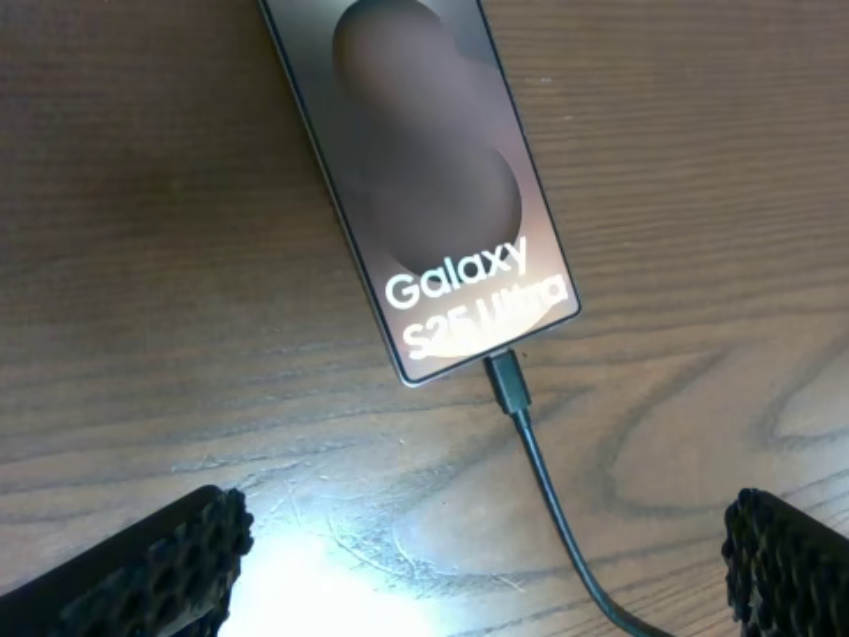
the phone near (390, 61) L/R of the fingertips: left
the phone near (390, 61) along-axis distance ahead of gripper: 15.1 cm
